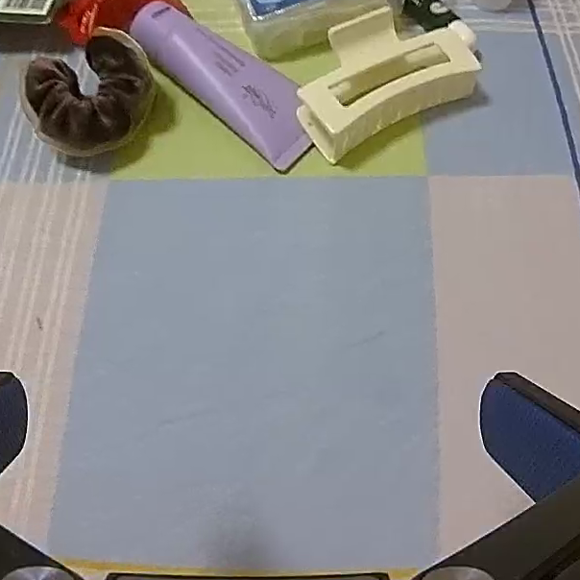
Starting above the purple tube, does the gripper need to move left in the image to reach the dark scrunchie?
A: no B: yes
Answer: B
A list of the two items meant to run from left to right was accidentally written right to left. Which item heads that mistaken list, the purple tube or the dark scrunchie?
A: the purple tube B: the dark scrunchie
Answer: A
